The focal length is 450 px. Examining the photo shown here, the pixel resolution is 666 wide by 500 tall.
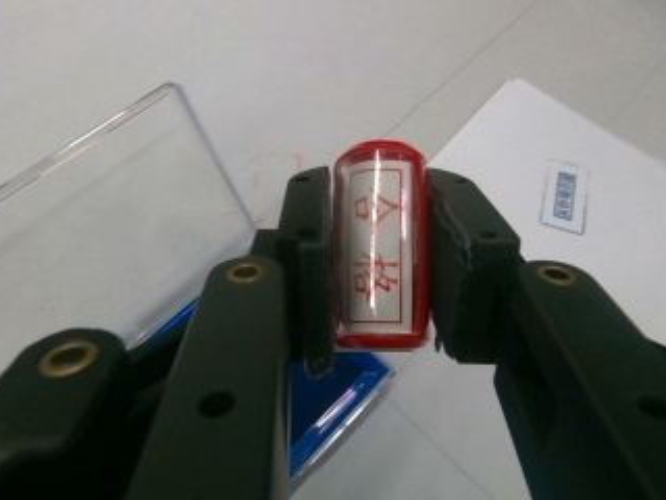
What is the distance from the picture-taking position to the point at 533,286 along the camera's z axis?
0.07m

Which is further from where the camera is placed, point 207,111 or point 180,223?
point 207,111

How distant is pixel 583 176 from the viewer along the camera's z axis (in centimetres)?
25.2

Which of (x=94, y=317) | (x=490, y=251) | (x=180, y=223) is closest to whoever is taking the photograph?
(x=490, y=251)

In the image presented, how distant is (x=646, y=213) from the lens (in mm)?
244

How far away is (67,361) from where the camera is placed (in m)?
0.06

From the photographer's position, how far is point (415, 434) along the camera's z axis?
0.20m

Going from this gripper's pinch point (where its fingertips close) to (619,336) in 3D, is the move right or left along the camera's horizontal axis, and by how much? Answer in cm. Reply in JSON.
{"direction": "right", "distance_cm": 3.3}

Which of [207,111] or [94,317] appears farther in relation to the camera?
[207,111]

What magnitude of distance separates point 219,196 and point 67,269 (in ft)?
0.27

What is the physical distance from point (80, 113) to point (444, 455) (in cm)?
26.4

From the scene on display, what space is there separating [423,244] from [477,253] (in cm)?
2.3

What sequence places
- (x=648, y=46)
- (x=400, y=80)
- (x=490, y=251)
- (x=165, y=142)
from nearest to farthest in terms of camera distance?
1. (x=490, y=251)
2. (x=165, y=142)
3. (x=400, y=80)
4. (x=648, y=46)

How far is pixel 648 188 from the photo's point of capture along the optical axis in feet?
0.82

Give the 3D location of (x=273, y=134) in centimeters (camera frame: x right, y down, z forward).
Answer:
(-3.4, -6.6, 26.0)

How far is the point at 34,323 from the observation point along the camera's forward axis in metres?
0.21

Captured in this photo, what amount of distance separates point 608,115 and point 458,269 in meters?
0.26

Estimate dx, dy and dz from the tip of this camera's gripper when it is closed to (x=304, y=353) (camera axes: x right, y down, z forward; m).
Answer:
(-0.013, 0.025, -0.017)

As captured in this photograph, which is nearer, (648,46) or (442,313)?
(442,313)

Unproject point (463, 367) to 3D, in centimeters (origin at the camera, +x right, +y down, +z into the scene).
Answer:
(6.1, 5.5, 20.9)

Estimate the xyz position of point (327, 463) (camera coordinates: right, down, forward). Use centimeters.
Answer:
(-0.2, 9.1, 19.1)

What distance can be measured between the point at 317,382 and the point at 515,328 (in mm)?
125

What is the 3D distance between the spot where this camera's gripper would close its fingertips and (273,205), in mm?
140

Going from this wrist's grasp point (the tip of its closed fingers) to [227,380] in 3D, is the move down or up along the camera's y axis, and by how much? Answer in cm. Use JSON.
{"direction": "down", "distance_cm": 2.1}

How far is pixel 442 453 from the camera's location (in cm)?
19.4

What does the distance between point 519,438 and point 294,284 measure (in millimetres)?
48

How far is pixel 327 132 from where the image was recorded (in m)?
0.26
